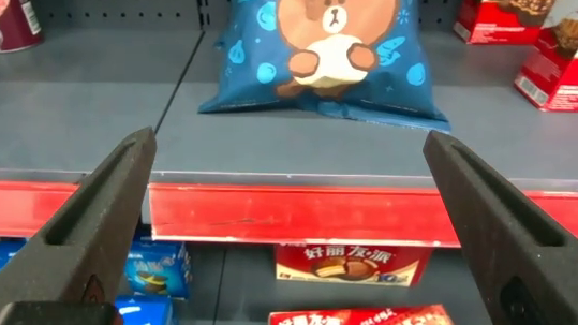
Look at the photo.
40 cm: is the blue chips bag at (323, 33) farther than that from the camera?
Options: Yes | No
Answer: No
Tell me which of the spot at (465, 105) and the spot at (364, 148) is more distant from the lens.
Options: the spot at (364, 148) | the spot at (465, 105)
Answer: the spot at (465, 105)
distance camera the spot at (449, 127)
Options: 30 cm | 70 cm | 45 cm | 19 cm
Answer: 30 cm
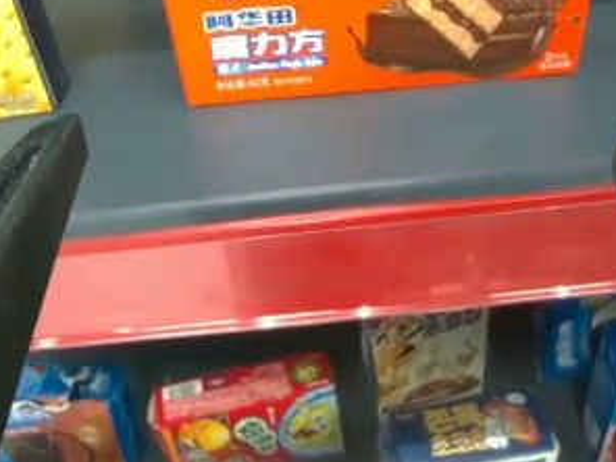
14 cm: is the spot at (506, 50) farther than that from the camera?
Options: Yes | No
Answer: Yes
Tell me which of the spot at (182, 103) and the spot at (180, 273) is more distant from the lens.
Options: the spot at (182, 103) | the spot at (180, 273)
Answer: the spot at (182, 103)
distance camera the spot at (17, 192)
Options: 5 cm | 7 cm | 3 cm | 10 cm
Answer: 10 cm
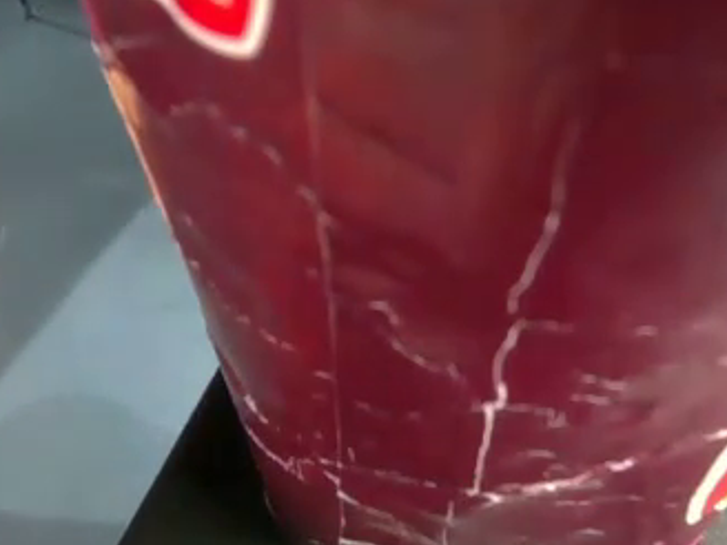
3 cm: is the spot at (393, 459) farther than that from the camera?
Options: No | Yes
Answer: Yes
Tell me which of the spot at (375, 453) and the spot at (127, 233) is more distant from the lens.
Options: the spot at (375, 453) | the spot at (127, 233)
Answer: the spot at (127, 233)
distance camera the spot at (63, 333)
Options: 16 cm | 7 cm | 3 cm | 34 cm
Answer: 34 cm
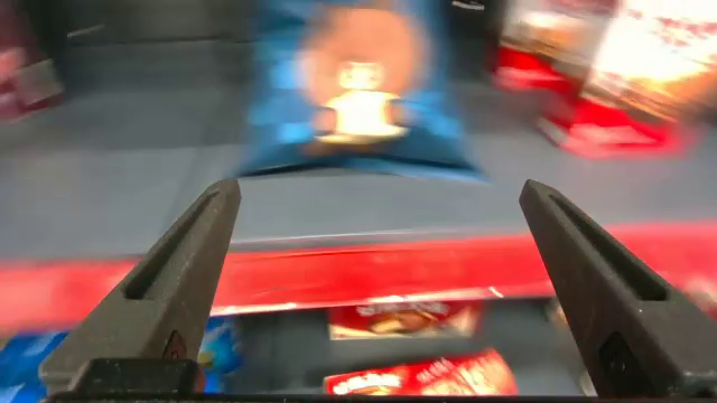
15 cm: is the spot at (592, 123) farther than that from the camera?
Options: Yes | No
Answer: Yes
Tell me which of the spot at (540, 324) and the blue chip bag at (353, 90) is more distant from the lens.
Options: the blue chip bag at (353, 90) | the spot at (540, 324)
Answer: the spot at (540, 324)
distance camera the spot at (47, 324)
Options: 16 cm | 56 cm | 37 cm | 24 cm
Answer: 24 cm
